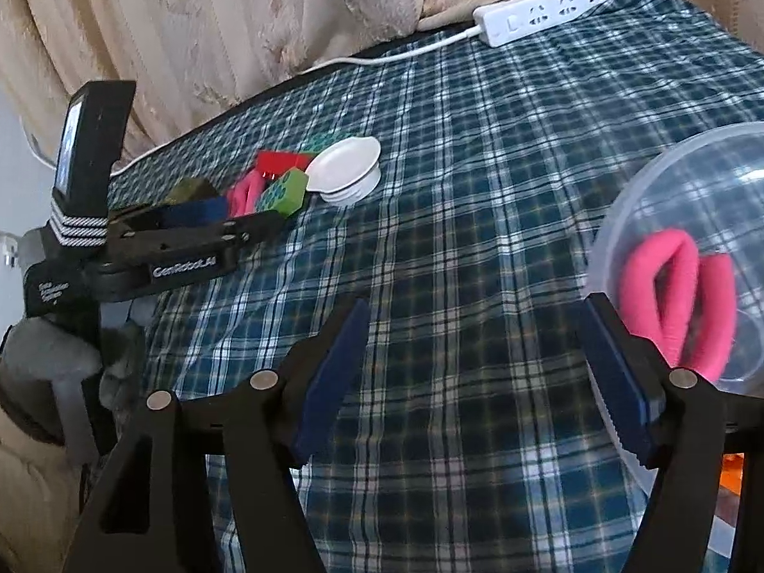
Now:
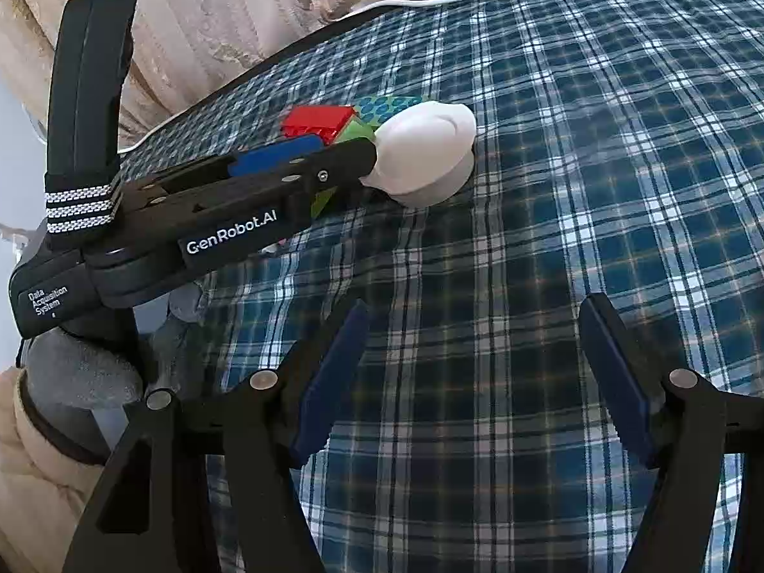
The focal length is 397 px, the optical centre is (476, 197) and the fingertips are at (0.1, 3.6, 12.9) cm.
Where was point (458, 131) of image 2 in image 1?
[369, 156]
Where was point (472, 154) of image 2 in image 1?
[379, 170]
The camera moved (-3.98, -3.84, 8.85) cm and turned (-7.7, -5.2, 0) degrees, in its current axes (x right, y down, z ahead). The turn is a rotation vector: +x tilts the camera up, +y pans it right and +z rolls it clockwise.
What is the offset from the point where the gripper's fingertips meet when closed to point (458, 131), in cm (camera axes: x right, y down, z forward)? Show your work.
In image 1: (369, 156)
Lens distortion: too large to triangulate
Estimated depth ≈ 19.0 cm
Right of the camera = (x − centre x) × depth ÷ focal length = (458 − 476) × 19.0 ÷ 397 = -0.9 cm
Down from the camera = (y − centre y) × depth ÷ focal length = (131 − 197) × 19.0 ÷ 397 = -3.2 cm
From the fingertips = (right, down, depth) − fingertips = (-0.9, -3.2, 19.0) − (0.1, 3.6, 12.9) = (-1.0, -6.8, 6.1) cm
Would the fingertips close on that exact spot? no
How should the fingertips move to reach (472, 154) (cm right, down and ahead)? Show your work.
In image 1: (379, 170)
Lens distortion: small
Without the rotation = (379, 170) rotated by (7.7, 5.2, 0) degrees = (415, 117)
Disparity in x = 415 − 472 = -57 px
Pixels from centre = 415 − 476 = -61 px
Depth = (focal length × move right − pixels from centre × move ahead) ÷ disparity = (397 × (-3.98) − (-61) × 8.85) ÷ (-57) = (-1580.06 − (-539.85)) ÷ (-57) = -1040.21 ÷ (-57) = 18.2 cm
Right of the camera = (x − centre x) × depth ÷ focal length = (472 − 476) × 18.2 ÷ 397 = -0.2 cm
Down from the camera = (y − centre y) × depth ÷ focal length = (154 − 197) × 18.2 ÷ 397 = -2.0 cm
From the fingertips = (right, down, depth) − fingertips = (-0.2, -2.0, 18.2) − (0.1, 3.6, 12.9) = (-0.3, -5.6, 5.3) cm
Would the fingertips close on that exact spot? no
